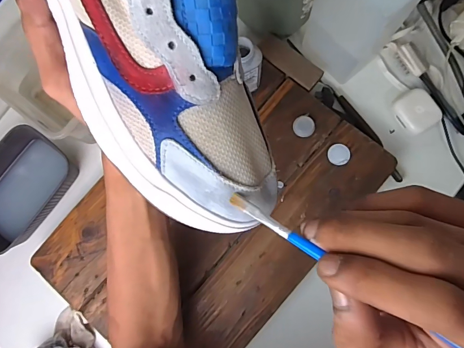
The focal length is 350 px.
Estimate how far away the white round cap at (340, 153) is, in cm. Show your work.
Edges: (327, 154), (351, 154)
Physical size: about 3.1 cm
Size in pixels = 351 - 327 = 24 px
Distance = focal length * physical size / size in pixels = 350 * 3.1 / 24 = 45.2 cm
